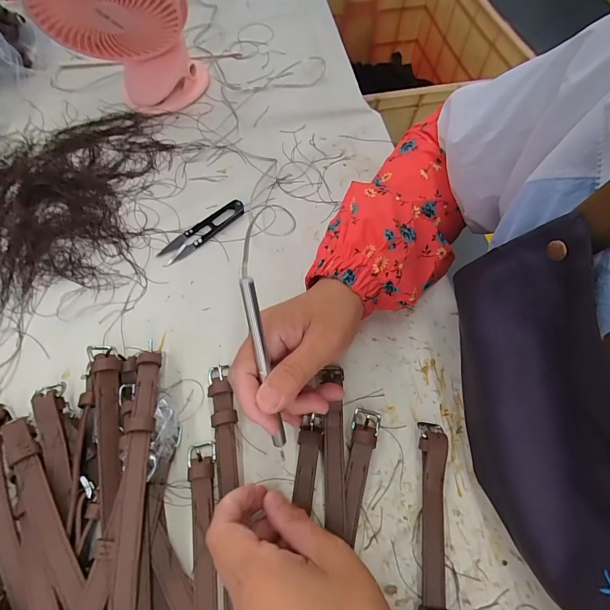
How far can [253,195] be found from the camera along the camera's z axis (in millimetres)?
395

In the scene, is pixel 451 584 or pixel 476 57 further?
pixel 476 57

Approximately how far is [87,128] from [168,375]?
0.317 metres

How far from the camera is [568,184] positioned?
0.696ft

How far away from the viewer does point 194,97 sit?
445 mm

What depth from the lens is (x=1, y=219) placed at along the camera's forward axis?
36.9 centimetres

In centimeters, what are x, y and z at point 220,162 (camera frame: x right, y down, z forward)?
(-9.9, -16.7, 41.6)

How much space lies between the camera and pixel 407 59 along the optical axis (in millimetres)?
1575

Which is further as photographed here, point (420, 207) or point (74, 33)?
point (74, 33)

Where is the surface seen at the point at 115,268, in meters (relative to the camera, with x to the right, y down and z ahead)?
(-0.186, -0.035, 0.350)

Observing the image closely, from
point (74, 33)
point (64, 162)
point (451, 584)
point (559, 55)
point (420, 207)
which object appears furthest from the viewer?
point (64, 162)

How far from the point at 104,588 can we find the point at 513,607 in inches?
10.51

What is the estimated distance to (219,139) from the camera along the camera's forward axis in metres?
0.422

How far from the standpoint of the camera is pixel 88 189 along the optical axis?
387mm

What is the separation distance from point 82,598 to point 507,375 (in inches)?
12.01

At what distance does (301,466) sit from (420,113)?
1032 mm

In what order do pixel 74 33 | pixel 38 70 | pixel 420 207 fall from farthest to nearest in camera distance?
1. pixel 38 70
2. pixel 74 33
3. pixel 420 207

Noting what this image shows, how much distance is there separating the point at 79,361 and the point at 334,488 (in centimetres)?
24.5

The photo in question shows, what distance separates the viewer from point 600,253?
0.656 feet

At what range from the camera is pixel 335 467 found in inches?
10.86

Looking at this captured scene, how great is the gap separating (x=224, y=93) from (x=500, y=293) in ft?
1.321

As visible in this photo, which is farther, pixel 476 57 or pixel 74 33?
pixel 476 57

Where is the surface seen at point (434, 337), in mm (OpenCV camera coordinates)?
(119, 29, 325)
